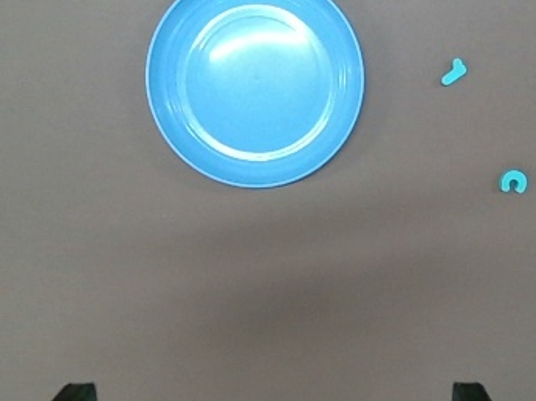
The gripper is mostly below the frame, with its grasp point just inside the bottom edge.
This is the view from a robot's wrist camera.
- Which way should I jog the tool to line it up with the blue plate at column 253, row 68, left or right?
- left
- Give the along-axis distance from the fingertip plane to the blue plate at column 253, row 68. Use cm.
- approx. 40.8 cm
- up/down in my cam frame to face the blue plate at column 253, row 68
- up
